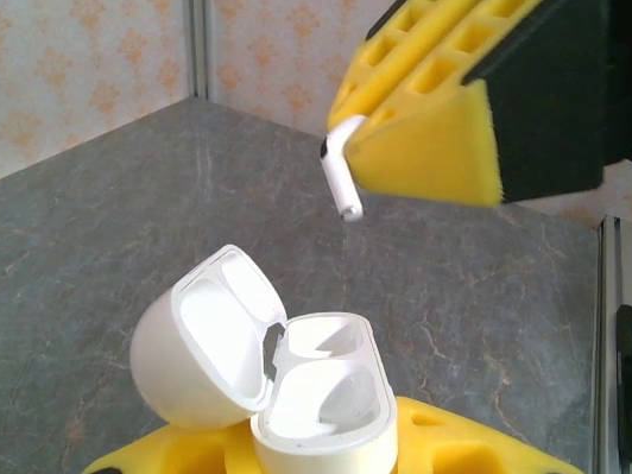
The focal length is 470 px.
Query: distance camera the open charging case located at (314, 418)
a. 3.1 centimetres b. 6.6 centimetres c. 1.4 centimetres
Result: b
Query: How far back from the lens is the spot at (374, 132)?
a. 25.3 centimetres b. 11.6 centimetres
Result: b
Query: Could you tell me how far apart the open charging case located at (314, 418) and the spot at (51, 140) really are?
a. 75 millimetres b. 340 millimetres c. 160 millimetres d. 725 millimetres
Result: d
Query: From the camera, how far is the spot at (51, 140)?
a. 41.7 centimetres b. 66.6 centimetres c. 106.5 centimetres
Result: b
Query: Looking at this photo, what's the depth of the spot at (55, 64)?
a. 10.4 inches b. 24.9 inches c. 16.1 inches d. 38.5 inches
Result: b
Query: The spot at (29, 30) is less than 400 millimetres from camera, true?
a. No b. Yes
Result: a
